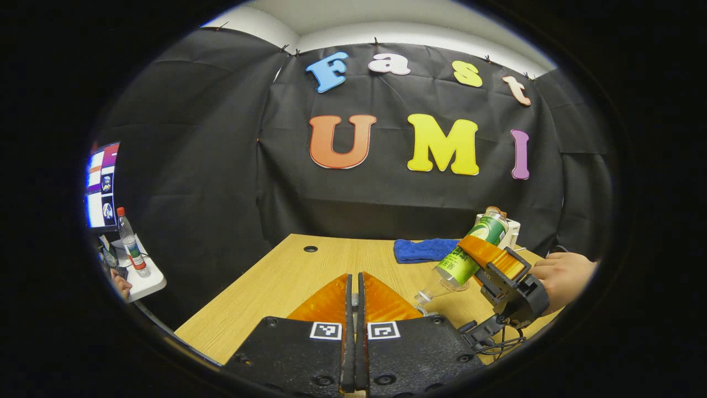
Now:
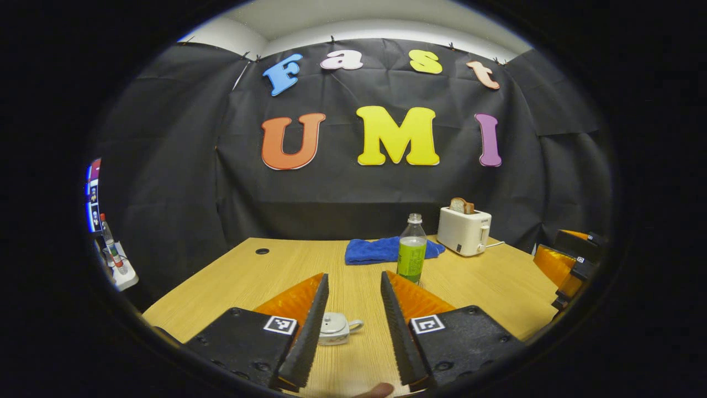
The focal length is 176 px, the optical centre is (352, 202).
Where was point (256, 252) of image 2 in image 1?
[304, 249]
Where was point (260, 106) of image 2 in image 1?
[306, 102]
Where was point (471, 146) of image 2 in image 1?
[506, 160]
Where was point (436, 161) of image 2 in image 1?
[476, 172]
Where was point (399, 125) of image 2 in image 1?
[446, 135]
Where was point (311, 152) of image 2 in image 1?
[363, 153]
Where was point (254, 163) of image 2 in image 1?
[300, 160]
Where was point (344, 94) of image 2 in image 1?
[394, 99]
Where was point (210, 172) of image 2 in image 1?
[250, 164]
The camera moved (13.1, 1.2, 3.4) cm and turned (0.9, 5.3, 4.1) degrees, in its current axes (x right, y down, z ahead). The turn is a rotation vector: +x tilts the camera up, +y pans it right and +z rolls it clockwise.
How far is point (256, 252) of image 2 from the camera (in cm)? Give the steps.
In image 1: (304, 249)
Lens distortion: too large to triangulate
Depth ≈ 53.4 cm
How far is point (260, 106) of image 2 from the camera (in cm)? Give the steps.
In image 1: (306, 102)
Lens distortion: too large to triangulate
Depth ≈ 70.9 cm
